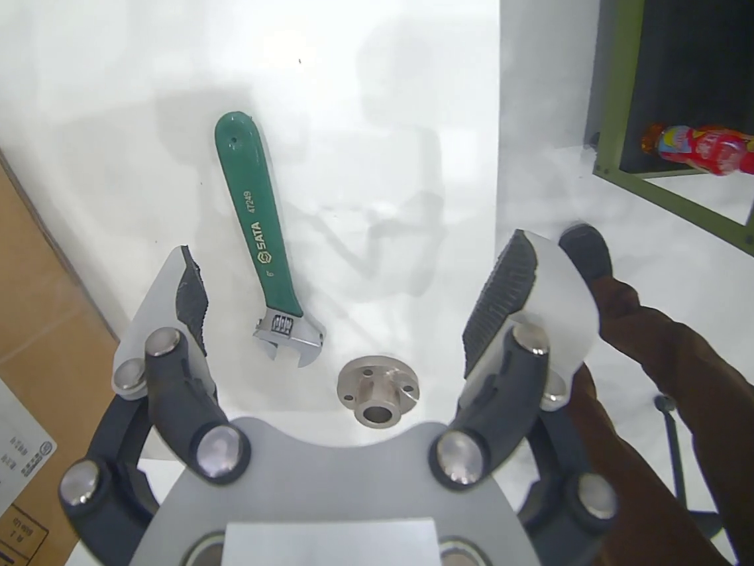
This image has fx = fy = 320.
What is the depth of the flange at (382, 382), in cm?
20.1
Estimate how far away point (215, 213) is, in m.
0.17
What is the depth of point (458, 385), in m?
0.21
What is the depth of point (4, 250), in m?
0.16
